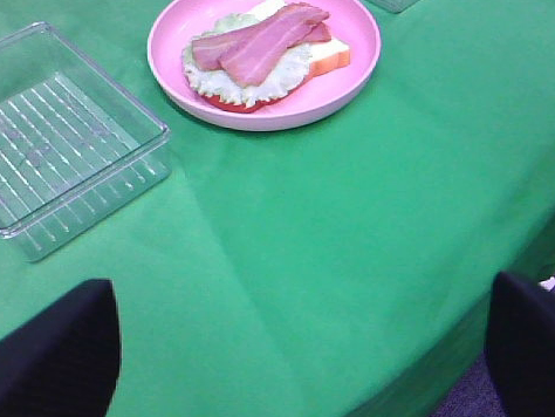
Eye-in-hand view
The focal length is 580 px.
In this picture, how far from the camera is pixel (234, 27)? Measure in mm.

530

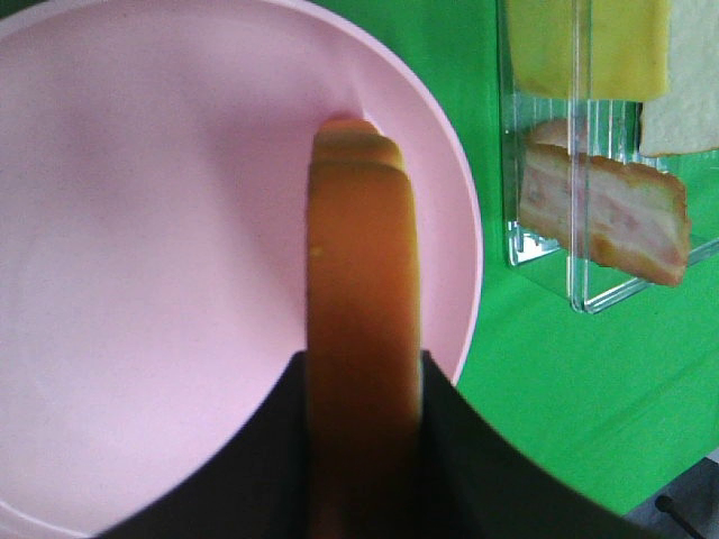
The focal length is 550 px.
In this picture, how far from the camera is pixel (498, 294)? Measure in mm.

284

